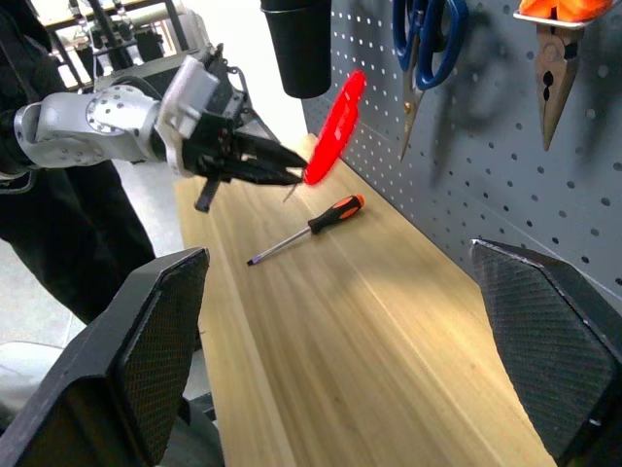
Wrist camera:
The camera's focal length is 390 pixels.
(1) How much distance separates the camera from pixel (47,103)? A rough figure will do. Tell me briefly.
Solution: Around 36 cm.
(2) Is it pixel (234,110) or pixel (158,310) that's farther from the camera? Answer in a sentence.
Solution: Pixel (234,110) is further away.
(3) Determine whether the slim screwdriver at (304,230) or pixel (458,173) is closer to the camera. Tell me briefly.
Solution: Should be pixel (458,173).
